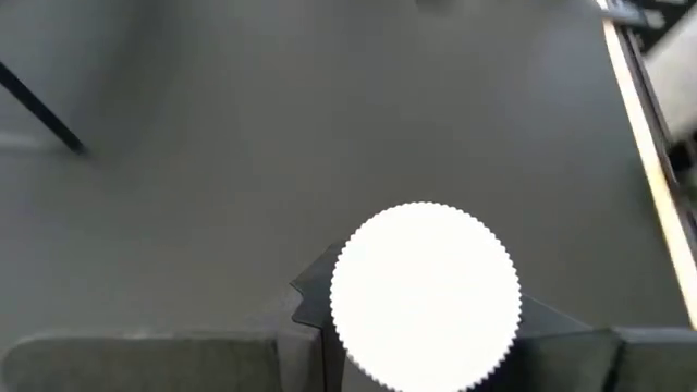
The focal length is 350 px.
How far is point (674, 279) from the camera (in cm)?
26.6
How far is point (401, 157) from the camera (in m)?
0.31
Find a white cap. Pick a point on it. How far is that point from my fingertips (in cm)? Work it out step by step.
Where the fingertips would meet: pixel (383, 260), depth ≈ 11.0 cm
White cap: pixel (427, 288), depth ≈ 5.6 cm
Forward = object depth - fingertip depth = 5.6 - 11.0 = -5.4 cm
Right of the fingertips ≈ 0.2 cm
Down from the fingertips ≈ -0.5 cm
Distance = sqrt(forward^2 + right^2 + down^2) = sqrt((-5.4)^2 + 0.2^2 + (-0.5)^2) = 5.4 cm
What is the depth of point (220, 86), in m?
0.34
